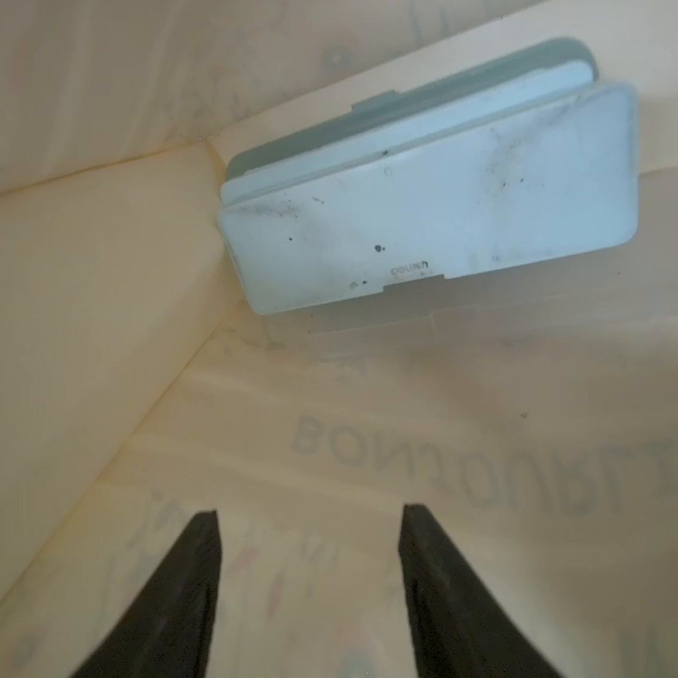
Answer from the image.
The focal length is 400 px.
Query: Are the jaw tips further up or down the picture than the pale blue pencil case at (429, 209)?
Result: In the picture, the jaw tips appear further down.
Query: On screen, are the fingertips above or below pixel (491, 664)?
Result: The fingertips appear above pixel (491, 664) in the 2D image.
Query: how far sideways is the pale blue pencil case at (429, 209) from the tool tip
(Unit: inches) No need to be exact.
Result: 2 in right or so.
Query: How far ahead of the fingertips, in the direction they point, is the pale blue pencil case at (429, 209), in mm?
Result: It's 132 mm.
